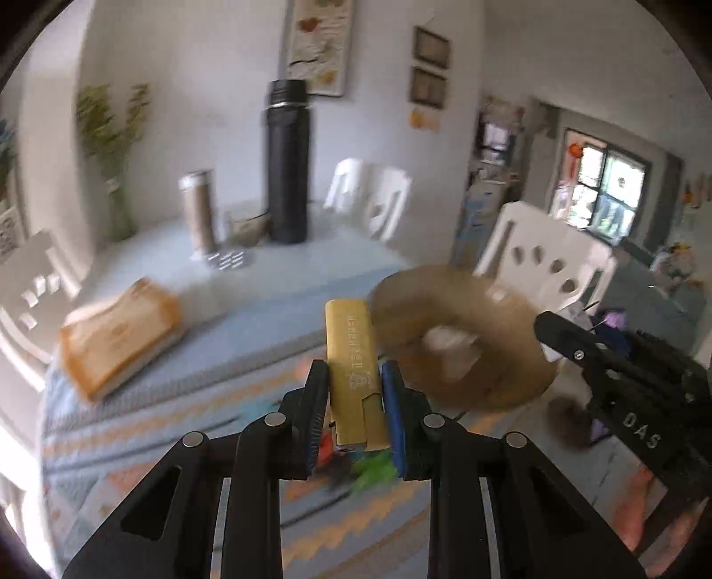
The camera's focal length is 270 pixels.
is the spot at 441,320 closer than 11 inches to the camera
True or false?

False.

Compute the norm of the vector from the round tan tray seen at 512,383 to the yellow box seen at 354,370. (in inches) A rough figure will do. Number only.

12

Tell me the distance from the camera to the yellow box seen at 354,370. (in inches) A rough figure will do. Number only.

5

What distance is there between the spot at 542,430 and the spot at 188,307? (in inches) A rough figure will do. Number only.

22

